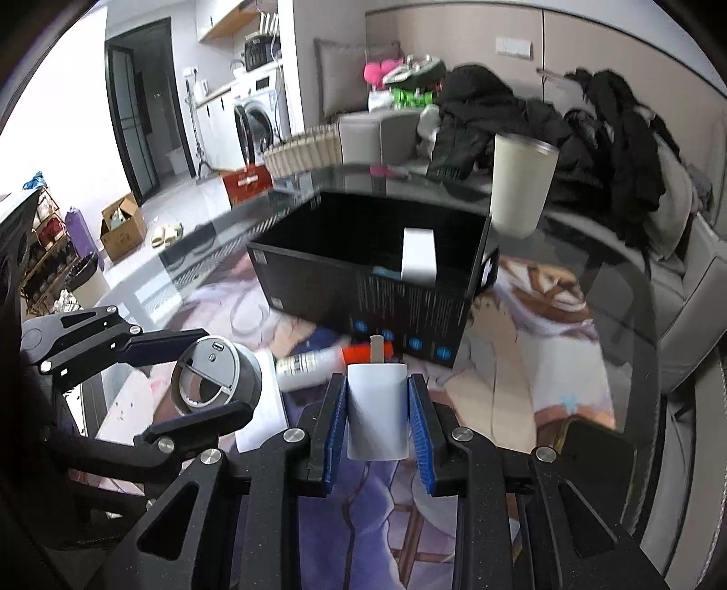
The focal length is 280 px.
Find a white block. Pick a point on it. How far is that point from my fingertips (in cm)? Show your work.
Where the fingertips would meet: pixel (379, 391), depth ≈ 12.9 cm
White block: pixel (419, 254), depth ≈ 18.7 cm
Forward = object depth − fingertip depth = 18.7 − 12.9 = 5.8 cm
Right of the fingertips ≈ 2.8 cm
Down from the fingertips ≈ -7.8 cm
Total distance = √(forward² + right² + down²) = √(5.8² + 2.8² + (-7.8)²) = 10.1 cm
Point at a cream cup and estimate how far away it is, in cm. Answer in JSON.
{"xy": [520, 186], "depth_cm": 27.5}
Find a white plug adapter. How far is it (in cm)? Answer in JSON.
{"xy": [377, 413], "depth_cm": 10.6}
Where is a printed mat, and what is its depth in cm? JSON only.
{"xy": [523, 363], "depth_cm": 19.6}
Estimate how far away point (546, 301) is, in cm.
24.1
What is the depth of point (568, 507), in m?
0.047
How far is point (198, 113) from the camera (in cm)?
177.7
